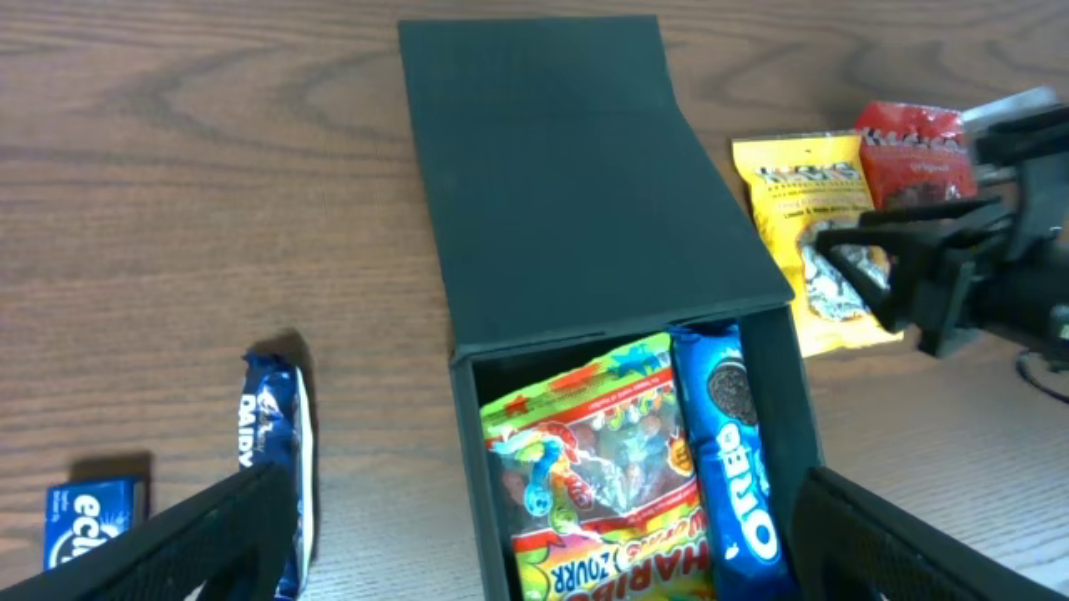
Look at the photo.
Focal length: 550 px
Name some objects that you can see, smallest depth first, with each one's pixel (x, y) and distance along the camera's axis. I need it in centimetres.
- small blue box: [79, 516], 27.5 cm
- blue cookie package: [274, 414], 30.1 cm
- colorful candy bag: [600, 484], 33.4 cm
- black box: [577, 212], 33.7 cm
- blue cookie package: [719, 409], 34.0 cm

